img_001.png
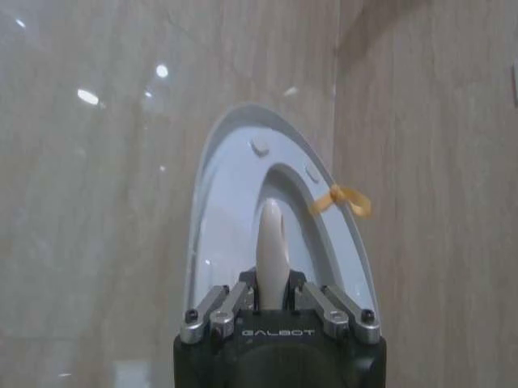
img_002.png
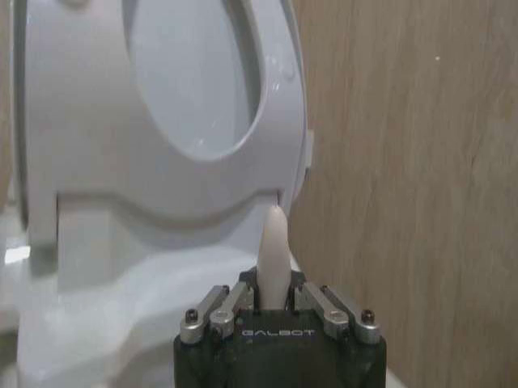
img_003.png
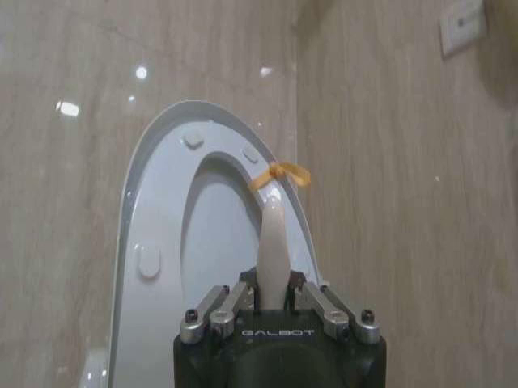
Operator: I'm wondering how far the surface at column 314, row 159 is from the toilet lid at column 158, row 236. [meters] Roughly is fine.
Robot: 0.73
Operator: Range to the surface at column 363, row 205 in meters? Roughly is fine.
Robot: 0.82
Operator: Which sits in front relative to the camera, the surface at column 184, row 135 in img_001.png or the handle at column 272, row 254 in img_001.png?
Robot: handle at column 272, row 254 in img_001.png
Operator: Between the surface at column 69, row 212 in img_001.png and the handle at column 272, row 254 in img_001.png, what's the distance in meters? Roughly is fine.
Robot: 0.51
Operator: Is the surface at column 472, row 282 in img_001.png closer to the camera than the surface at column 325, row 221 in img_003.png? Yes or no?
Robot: Yes.
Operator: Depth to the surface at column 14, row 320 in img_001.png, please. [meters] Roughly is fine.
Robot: 0.44
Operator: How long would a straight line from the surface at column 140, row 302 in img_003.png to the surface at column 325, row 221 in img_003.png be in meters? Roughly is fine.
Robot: 0.71
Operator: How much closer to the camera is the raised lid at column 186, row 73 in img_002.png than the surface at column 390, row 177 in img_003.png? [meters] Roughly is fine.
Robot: 0.35
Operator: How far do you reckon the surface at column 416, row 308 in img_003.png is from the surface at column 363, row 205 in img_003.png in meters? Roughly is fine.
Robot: 0.26
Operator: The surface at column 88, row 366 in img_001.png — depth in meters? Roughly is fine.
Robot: 0.49
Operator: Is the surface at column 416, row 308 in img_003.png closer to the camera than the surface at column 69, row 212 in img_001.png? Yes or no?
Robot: No.
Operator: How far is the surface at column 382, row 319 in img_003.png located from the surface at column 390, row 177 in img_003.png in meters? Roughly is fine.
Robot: 0.30
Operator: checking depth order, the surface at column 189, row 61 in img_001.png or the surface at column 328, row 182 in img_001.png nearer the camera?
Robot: surface at column 328, row 182 in img_001.png
